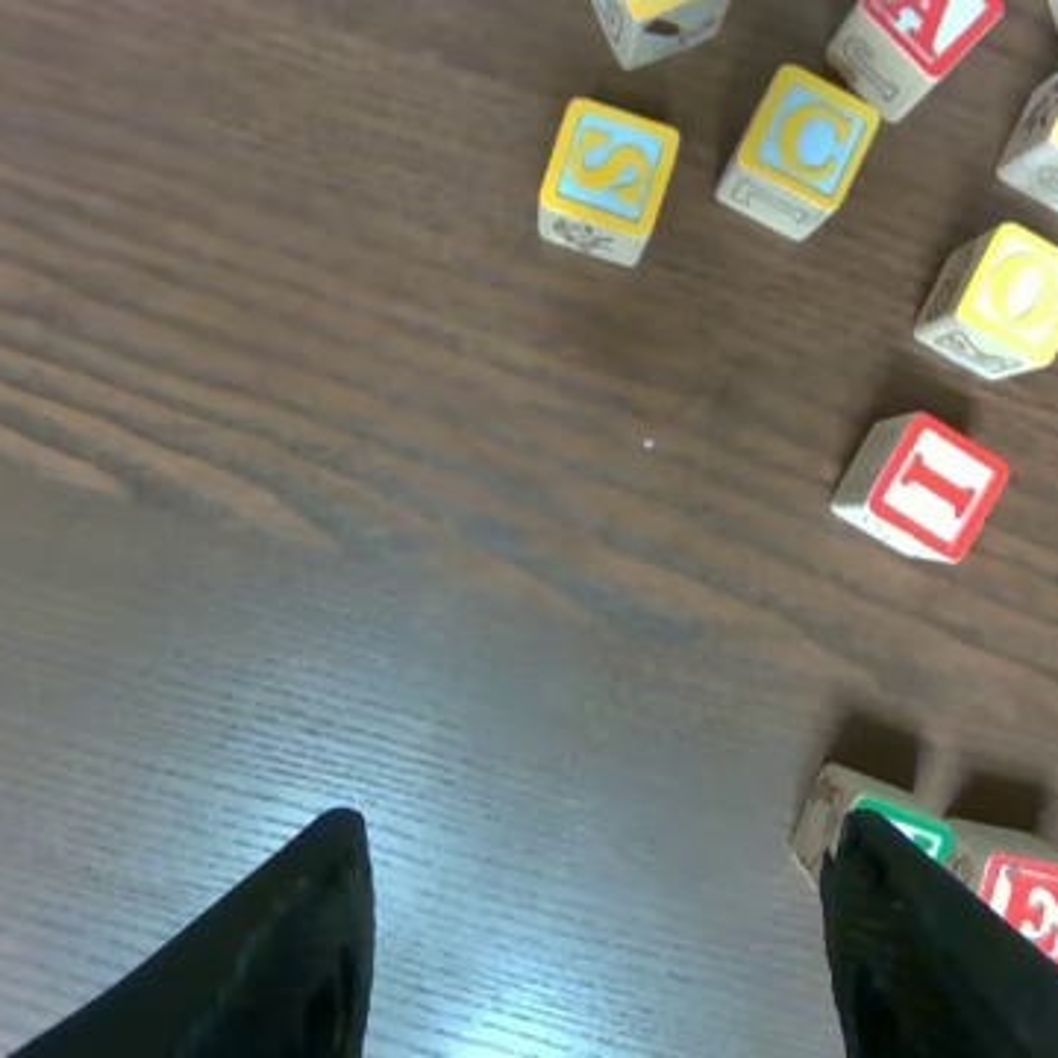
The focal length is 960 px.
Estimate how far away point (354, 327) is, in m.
0.269
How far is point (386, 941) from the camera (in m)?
0.275
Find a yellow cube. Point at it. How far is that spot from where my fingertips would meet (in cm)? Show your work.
Where the fingertips would meet: at (582, 867), depth ≈ 9.5 cm
Yellow cube: at (615, 151), depth ≈ 24.3 cm
Ahead = object depth - fingertip depth = 24.3 - 9.5 = 14.8 cm
Right of the fingertips ≈ 0.7 cm
Down from the fingertips ≈ -13.0 cm
Straight-line distance = sqrt(ahead^2 + right^2 + down^2) = sqrt(14.8^2 + 0.7^2 + (-13.0)^2) = 19.7 cm
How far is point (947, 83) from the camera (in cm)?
27.8
